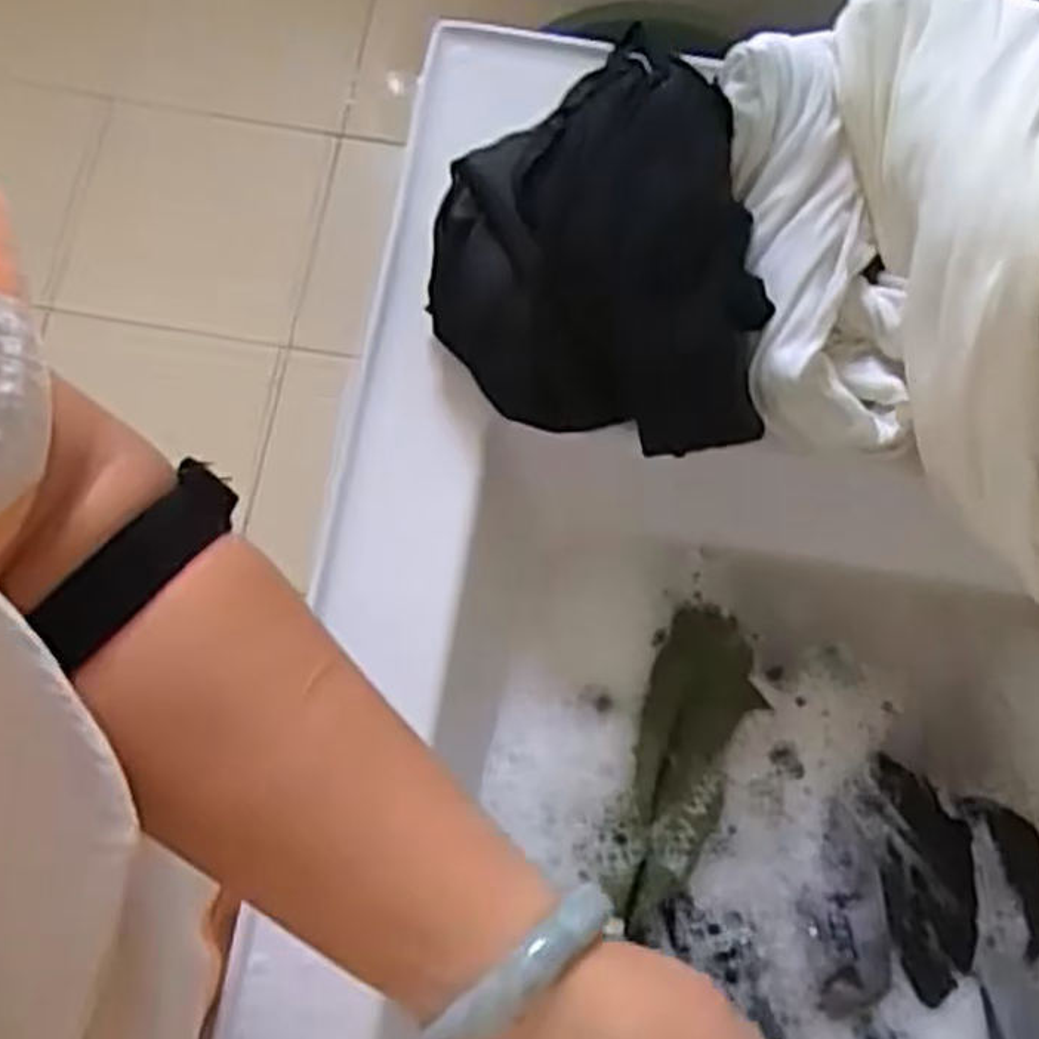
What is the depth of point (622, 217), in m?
0.446
